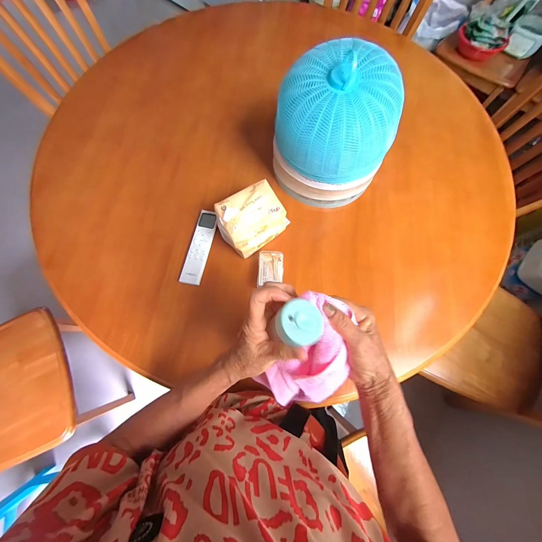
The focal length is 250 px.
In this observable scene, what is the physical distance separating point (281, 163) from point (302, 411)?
0.49 metres

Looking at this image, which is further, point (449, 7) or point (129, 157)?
point (449, 7)

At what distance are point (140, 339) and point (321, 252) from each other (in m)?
0.43

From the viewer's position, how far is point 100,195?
22.16 inches

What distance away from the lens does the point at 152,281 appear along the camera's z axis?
20.87 inches

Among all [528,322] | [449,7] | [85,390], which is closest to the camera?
[528,322]

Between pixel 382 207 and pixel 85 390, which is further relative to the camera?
pixel 85 390

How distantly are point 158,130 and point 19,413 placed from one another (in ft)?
3.07

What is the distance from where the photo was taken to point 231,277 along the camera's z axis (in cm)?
53.9

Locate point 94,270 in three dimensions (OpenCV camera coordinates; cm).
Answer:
(-38.7, -0.4, 52.8)

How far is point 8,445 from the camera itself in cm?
70.2

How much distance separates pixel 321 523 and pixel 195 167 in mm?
656

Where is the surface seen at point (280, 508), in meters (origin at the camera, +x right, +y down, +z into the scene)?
(0.008, 0.206, 0.222)

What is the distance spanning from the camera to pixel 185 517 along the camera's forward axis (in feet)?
0.65

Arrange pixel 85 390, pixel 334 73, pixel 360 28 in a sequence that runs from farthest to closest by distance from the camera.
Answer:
pixel 85 390
pixel 360 28
pixel 334 73

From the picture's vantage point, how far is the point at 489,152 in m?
0.64

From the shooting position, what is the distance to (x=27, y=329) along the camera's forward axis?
775mm

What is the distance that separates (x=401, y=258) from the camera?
0.55 meters

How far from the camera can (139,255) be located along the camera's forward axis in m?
0.54

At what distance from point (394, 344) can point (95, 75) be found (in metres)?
1.10

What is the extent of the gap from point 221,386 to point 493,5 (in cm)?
203.5

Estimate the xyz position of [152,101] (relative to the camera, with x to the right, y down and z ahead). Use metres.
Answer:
(-0.323, -0.463, 0.645)

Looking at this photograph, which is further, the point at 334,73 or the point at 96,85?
the point at 96,85
